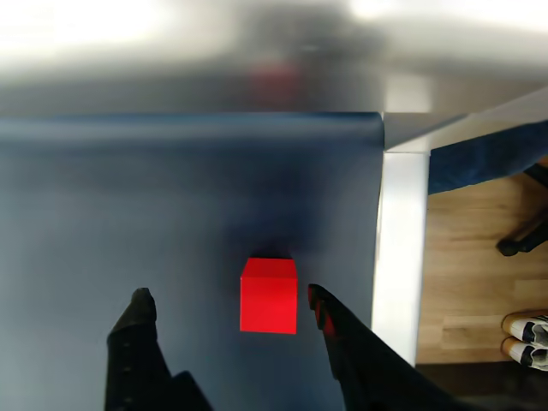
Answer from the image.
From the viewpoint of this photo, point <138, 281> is 0.18 metres away.
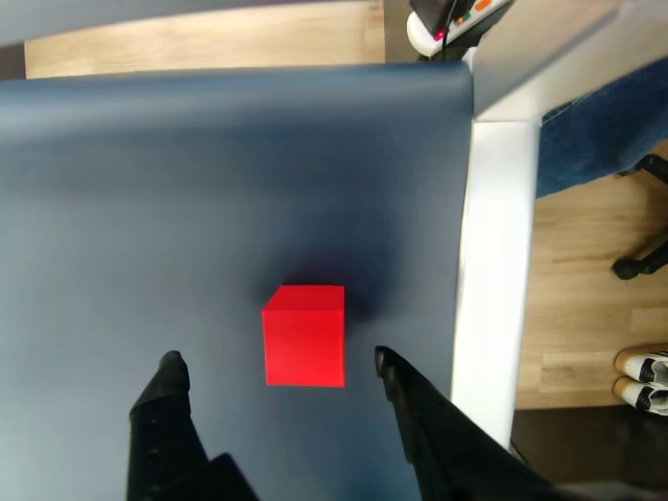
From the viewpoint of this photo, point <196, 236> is 0.14 metres away.
